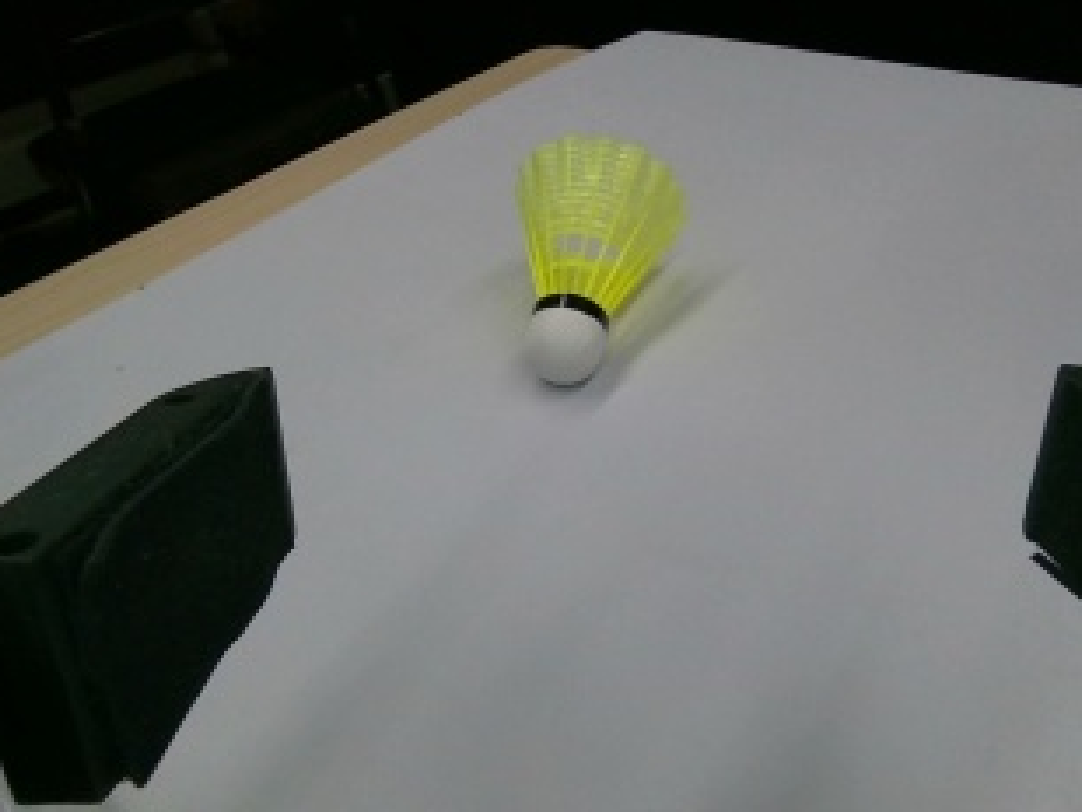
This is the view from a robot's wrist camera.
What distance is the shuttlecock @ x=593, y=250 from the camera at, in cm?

25.7

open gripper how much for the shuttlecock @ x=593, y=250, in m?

0.047

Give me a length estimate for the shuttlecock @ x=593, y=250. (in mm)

75

